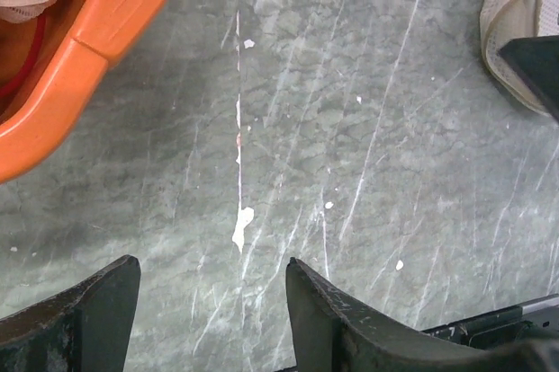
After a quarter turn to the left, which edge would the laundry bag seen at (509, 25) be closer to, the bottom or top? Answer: Top.
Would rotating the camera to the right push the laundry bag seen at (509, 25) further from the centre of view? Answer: No.
